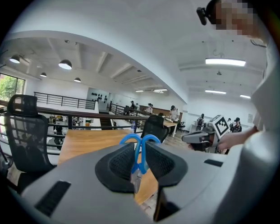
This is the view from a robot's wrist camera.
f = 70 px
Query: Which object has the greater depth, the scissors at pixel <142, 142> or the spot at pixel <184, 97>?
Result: Comparing the scissors at pixel <142, 142> with the spot at pixel <184, 97>, the object at greater depth is the spot at pixel <184, 97>.
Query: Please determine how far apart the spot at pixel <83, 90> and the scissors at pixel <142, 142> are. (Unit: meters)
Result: From the spot at pixel <83, 90> to the scissors at pixel <142, 142> it is 6.35 m.
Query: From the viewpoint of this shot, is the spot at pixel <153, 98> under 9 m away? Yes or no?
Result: yes
